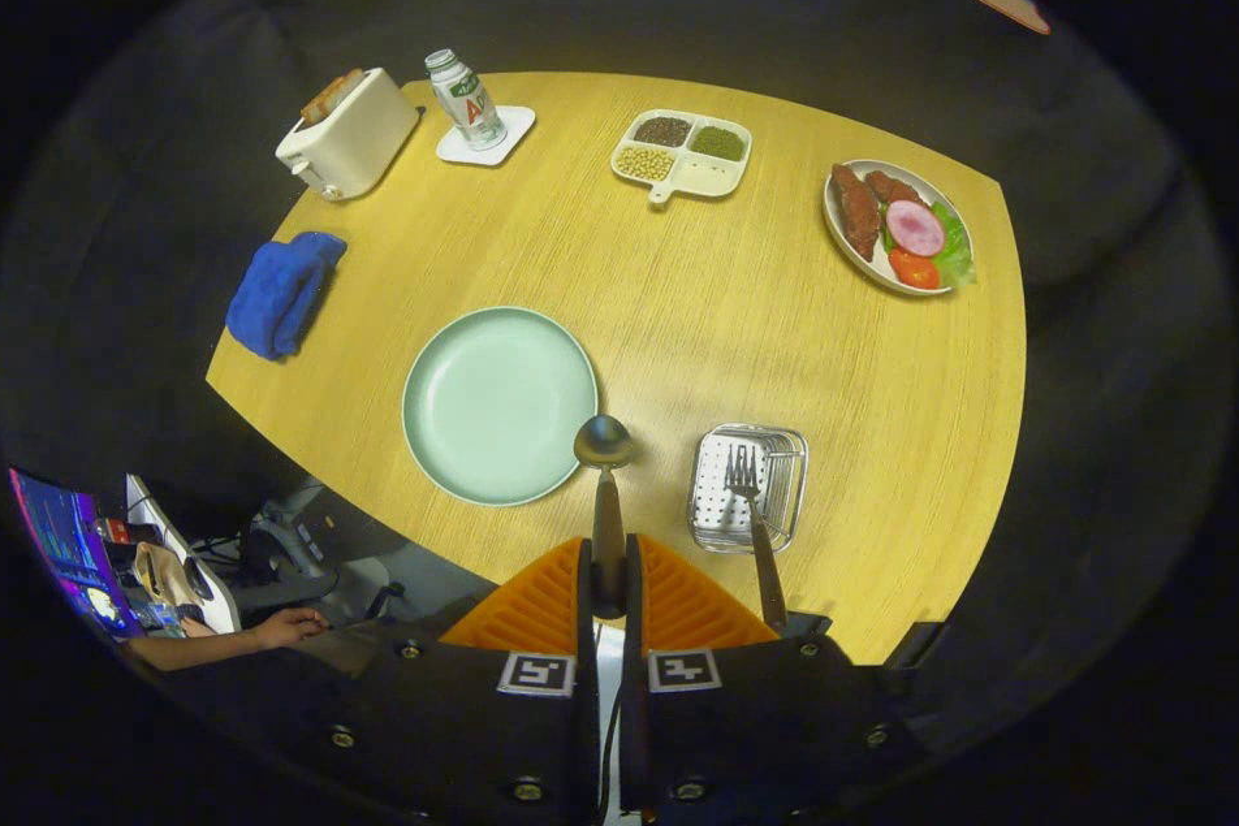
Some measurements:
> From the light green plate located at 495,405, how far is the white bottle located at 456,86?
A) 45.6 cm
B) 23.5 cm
A
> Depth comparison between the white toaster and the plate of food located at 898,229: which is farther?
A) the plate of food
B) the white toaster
B
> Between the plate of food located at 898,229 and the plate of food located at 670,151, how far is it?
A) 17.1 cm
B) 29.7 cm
B
